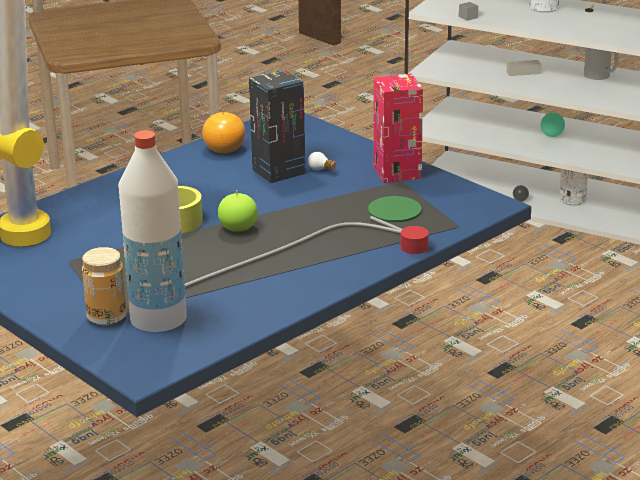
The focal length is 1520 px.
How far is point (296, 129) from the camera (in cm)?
276.6
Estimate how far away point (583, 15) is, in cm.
381.0
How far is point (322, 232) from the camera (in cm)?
260.3
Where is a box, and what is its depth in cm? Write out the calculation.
Location: (277, 125)
Edge pixels: (276, 71), (278, 180)
Size in the image = √((278 - 276)² + (180 - 71)²) = 109 px
Actual size ≈ 19.9 cm
Depth = focal length · actual size / size in the image = 1520 · 19.9 / 109 = 277.5 cm
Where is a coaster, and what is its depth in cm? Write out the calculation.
Location: (394, 209)
Edge pixels: (368, 209), (420, 209)
Size in the image = 420 - 368 = 52 px
Actual size ≈ 9.1 cm
Depth = focal length · actual size / size in the image = 1520 · 9.1 / 52 = 266.0 cm
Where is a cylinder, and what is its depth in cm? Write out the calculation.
Location: (414, 240)
Edge pixels: (400, 240), (427, 240)
Size in the image = 427 - 400 = 27 px
Actual size ≈ 4.5 cm
Depth = focal length · actual size / size in the image = 1520 · 4.5 / 27 = 253.3 cm
